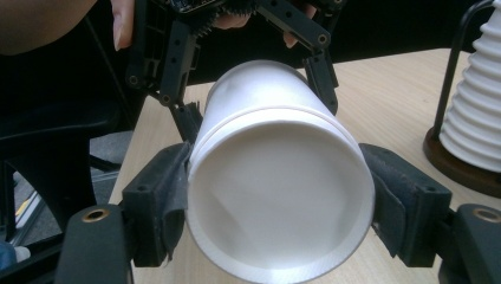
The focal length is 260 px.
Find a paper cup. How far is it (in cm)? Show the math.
Pixel: (280, 191)
Opposite edges: (189, 167), (371, 177)
Apparent size = √((371 − 189)² + (177 − 167)²) = 182 px
True size ≈ 5.3 cm
Distance = focal length × true size ÷ apparent size = 260 × 5.3 ÷ 182 = 7.6 cm
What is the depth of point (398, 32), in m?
0.927
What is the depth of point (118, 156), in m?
1.483
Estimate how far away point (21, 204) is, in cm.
115.4
